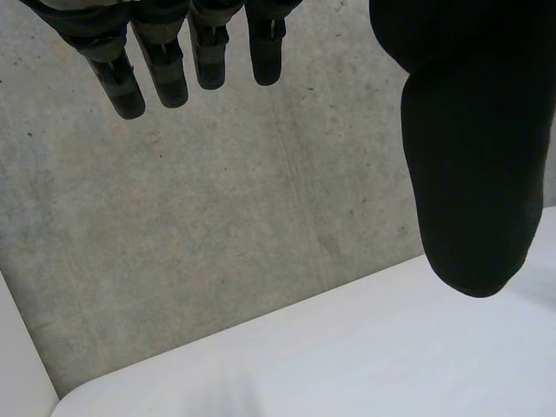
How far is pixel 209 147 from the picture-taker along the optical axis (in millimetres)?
659

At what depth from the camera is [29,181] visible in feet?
1.95

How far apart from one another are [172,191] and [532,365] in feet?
1.99

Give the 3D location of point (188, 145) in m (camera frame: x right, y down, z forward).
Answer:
(-0.173, -0.126, 0.649)

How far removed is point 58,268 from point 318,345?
488 mm

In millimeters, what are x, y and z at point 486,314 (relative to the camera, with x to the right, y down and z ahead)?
(315, 157, 513)

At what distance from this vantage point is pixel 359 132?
728 mm

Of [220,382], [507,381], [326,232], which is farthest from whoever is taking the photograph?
[326,232]

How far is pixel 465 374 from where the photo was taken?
41.6 centimetres

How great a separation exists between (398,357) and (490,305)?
0.599 feet

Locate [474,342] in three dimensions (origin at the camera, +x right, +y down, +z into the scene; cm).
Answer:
(26.9, 18.0, 46.3)

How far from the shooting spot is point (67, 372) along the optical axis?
2.121ft

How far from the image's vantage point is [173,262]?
66.8 cm

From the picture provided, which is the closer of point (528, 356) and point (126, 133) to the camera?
point (528, 356)

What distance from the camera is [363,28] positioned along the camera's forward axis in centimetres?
70.2

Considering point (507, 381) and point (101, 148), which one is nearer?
point (507, 381)

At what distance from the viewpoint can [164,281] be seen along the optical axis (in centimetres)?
66.8

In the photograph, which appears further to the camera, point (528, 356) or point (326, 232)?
point (326, 232)

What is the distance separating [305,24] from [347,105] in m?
0.18

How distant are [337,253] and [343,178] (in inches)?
6.46

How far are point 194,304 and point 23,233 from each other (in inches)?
13.10

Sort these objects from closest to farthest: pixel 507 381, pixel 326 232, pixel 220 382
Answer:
pixel 507 381
pixel 220 382
pixel 326 232

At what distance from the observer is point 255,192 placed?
0.69 metres
